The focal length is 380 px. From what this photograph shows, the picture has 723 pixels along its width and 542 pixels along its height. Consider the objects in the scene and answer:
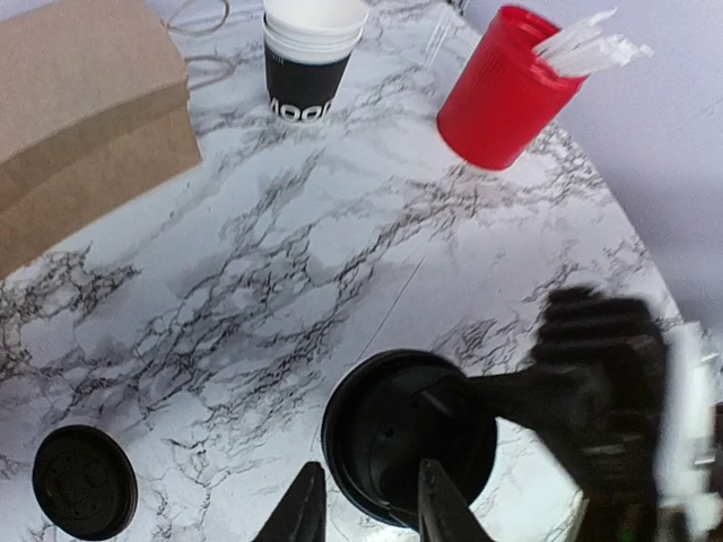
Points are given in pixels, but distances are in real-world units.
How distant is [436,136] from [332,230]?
0.17 metres

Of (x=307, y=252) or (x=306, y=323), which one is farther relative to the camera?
(x=307, y=252)

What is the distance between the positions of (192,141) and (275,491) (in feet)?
0.95

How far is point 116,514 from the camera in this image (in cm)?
18.9

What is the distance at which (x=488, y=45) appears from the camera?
0.29 m

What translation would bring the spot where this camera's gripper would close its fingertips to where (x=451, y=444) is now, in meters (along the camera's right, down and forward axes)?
(0.037, 0.023, 0.069)

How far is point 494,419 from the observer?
0.550 ft

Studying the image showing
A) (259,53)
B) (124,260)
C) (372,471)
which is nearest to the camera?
(372,471)

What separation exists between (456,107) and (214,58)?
0.929 ft

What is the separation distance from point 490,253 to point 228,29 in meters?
0.42

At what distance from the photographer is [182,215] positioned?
0.968 ft

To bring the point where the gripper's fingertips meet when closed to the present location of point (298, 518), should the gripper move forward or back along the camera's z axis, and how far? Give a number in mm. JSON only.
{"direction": "back", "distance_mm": 28}

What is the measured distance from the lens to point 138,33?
0.22m

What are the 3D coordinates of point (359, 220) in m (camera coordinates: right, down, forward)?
(-0.008, -0.051, 0.333)

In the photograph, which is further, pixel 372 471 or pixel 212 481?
pixel 212 481

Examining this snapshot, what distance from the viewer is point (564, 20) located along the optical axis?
17.60 inches

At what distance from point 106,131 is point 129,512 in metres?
0.27

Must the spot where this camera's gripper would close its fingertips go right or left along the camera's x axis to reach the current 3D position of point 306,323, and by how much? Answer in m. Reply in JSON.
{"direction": "left", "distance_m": 0.048}

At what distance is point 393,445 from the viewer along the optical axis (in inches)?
6.09

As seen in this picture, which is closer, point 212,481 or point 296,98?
point 212,481

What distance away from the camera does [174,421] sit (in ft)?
0.78

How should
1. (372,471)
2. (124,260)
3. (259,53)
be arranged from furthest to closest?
(259,53)
(124,260)
(372,471)

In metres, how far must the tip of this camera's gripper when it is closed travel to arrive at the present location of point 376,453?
0.06

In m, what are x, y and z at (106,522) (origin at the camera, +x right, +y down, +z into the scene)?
(-0.180, 0.168, 0.183)

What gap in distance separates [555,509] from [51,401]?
43.7cm

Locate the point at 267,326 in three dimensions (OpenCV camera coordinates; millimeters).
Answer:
(-77, 37, 281)

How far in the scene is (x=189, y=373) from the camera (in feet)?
0.83
